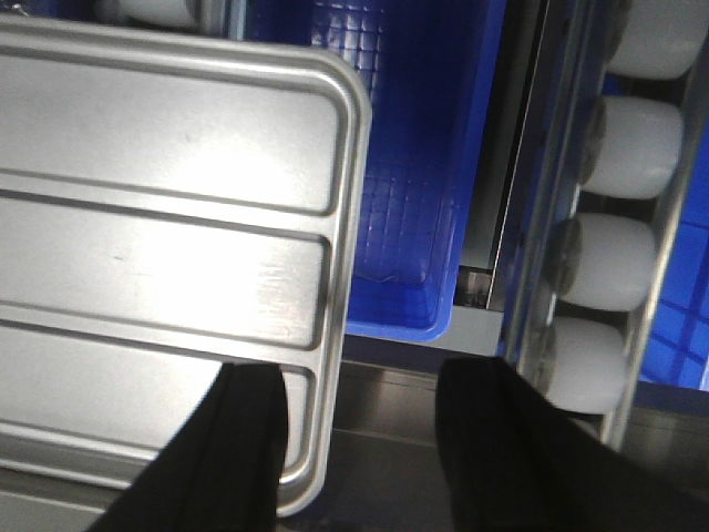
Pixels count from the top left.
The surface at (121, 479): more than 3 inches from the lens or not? yes
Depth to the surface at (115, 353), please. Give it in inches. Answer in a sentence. The scene depth at the surface at (115, 353) is 6.7 inches.
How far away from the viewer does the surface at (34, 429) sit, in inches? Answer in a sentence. Judging by eye, the surface at (34, 429) is 7.0 inches from the camera.
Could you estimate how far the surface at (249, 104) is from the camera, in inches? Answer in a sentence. The surface at (249, 104) is at a depth of 5.8 inches.
